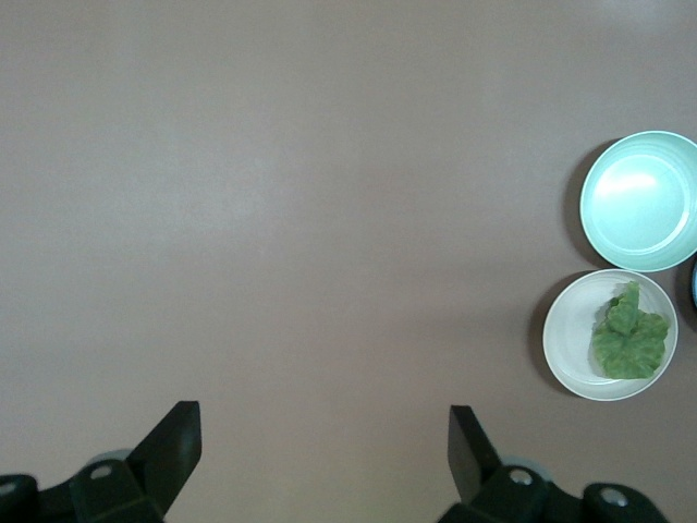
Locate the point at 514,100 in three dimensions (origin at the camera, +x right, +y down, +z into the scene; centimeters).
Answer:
(23.3, -23.7, 60.1)

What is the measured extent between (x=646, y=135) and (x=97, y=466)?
717mm

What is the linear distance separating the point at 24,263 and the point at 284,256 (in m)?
0.38

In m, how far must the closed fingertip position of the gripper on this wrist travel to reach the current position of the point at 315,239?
0.47

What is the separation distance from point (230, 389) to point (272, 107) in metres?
0.42

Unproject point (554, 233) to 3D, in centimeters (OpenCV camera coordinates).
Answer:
(30.0, -4.8, 62.1)

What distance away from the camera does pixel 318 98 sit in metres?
0.60

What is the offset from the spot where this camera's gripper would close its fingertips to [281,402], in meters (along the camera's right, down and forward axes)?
(-0.097, 0.146, 0.478)

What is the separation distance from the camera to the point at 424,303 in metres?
0.63

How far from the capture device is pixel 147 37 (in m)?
0.59

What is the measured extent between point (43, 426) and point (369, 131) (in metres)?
0.67

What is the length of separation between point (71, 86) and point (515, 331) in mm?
736

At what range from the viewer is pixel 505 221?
2.030ft

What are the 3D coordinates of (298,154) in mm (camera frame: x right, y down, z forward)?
(-76, -161, 605)

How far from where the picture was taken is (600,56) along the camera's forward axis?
0.59m

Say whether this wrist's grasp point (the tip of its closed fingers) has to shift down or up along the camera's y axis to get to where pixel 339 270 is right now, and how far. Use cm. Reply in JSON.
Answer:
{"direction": "up", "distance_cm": 5.5}

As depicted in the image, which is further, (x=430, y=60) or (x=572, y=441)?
(x=572, y=441)

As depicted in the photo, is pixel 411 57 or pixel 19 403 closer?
pixel 411 57

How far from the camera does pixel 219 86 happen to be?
0.59 metres

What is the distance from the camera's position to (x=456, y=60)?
594mm

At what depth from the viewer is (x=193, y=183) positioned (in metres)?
0.61

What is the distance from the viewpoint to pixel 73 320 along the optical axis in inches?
24.66

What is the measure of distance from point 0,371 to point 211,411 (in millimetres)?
323

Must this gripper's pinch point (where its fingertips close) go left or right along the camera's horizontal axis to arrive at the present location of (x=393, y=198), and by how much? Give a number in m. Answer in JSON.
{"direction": "right", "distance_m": 0.071}
